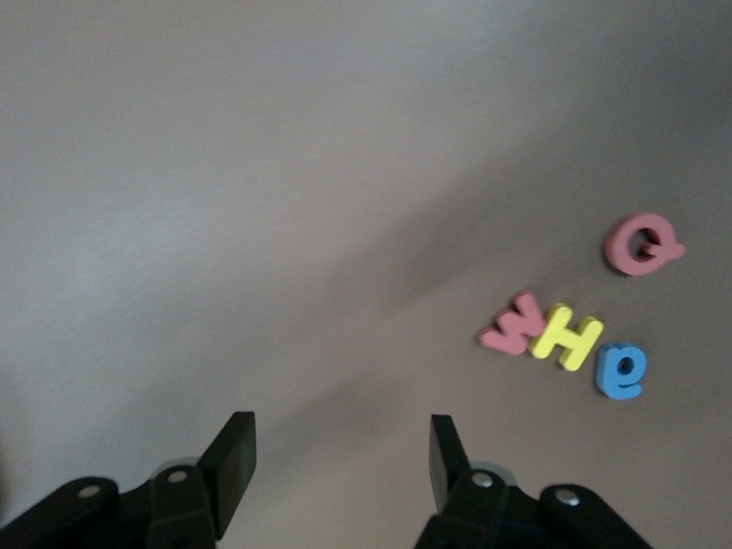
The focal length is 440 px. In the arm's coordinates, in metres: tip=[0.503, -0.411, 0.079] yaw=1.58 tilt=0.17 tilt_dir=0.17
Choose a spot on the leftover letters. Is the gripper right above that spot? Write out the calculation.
Leftover letters: at (566, 334)
Where the gripper would land: (346, 352)
Error right in the picture ~ 0.121 m
Error up in the picture ~ 0.009 m
Picture right, in the arm's axes = (cos(yaw), sin(yaw)) = (cos(1.58), sin(1.58)) = (-0.009, 1.000)
Picture up, in the arm's axes = (-sin(yaw), cos(yaw)) = (-1.000, -0.009)
Move = error right * picture right + error up * picture up = 0.121 * (-0.009, 1.000) + 0.009 * (-1.000, -0.009) = (-0.010, 0.121) m
Goal = tip + move = (0.503, -0.411) + (-0.010, 0.121) = (0.493, -0.290) m
Length of the move = sqrt((-0.010)**2 + 0.121**2) = 0.121 m
Lined up (within 0.02 m)? 0.121 >= 0.02, so no
